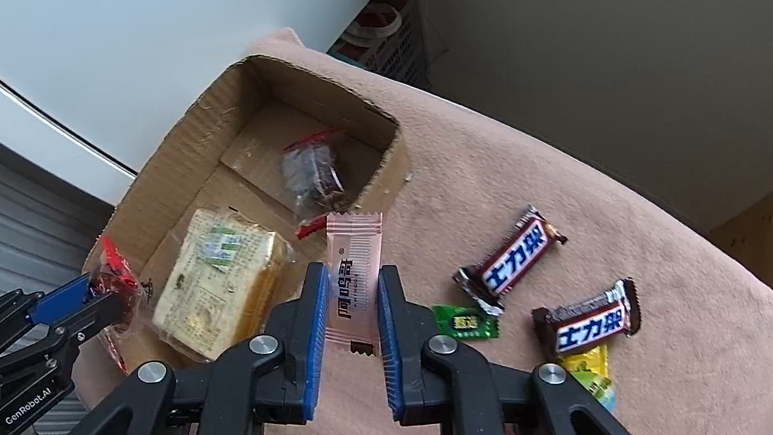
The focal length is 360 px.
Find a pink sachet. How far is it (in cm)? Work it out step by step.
Pixel: (354, 283)
Edges: (350, 349), (355, 215)
Size in the image = sqrt((355 - 350)^2 + (349 - 215)^2) = 134 px
True size: about 4.8 cm
Distance from the camera = focal length * true size / size in the image = 360 * 4.8 / 134 = 12.9 cm
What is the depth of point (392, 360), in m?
0.074
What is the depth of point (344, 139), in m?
0.296
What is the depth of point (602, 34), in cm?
50.0
